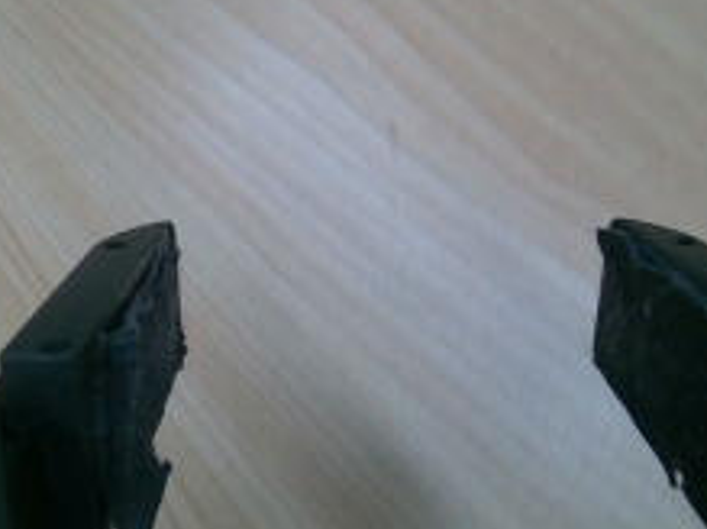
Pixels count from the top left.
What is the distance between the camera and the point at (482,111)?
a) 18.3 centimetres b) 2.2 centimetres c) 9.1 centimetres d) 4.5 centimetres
a) 18.3 centimetres
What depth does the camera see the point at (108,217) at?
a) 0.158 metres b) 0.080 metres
a) 0.158 metres
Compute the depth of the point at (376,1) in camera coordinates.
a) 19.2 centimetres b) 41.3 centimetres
a) 19.2 centimetres
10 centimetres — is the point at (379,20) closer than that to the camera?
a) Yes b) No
b) No
